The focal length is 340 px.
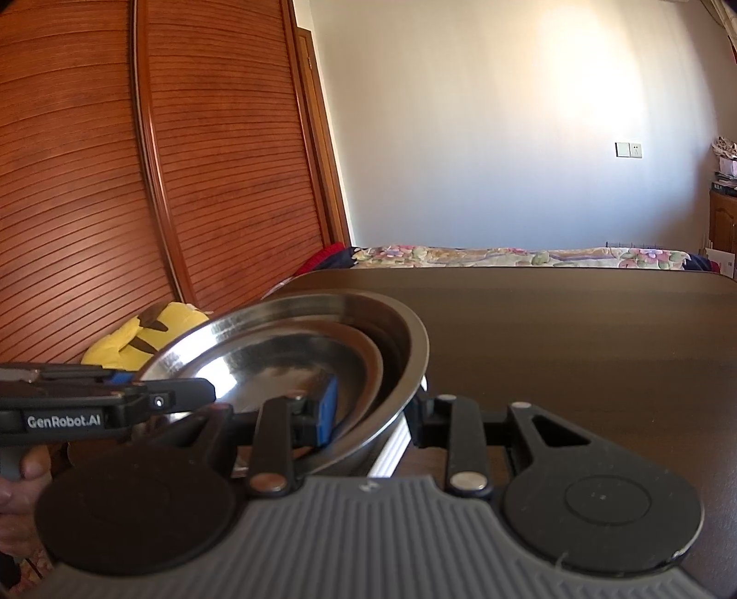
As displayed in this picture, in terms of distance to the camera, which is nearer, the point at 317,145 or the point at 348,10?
the point at 317,145

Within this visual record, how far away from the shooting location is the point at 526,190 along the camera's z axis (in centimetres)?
177.4

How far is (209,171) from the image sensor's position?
34.68 inches

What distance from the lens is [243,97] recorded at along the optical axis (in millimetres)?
940

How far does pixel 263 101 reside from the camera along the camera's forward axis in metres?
1.023

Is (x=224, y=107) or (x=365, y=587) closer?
(x=365, y=587)

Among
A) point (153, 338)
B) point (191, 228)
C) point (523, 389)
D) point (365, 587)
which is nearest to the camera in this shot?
point (365, 587)

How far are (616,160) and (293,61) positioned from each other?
1731 mm

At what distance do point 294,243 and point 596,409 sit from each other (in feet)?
3.873

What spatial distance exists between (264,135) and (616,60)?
6.286 feet

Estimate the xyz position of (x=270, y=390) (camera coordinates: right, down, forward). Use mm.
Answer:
(-56, 49, 179)

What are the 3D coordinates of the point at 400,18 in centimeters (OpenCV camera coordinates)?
(18.1, -182.8, 162.1)

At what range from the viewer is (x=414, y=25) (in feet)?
5.282

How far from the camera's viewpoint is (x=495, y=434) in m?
0.083

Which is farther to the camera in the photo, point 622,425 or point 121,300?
point 121,300

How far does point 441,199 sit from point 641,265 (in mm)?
1339

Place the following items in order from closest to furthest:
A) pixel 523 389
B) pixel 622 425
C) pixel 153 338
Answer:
pixel 622 425 < pixel 523 389 < pixel 153 338

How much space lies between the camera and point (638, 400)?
168 millimetres

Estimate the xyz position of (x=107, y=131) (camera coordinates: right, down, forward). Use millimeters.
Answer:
(-675, -437, 587)

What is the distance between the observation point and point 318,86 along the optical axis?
201.2 cm

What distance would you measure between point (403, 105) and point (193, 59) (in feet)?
4.819

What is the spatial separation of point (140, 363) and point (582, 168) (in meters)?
2.141

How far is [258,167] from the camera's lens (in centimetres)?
104.5
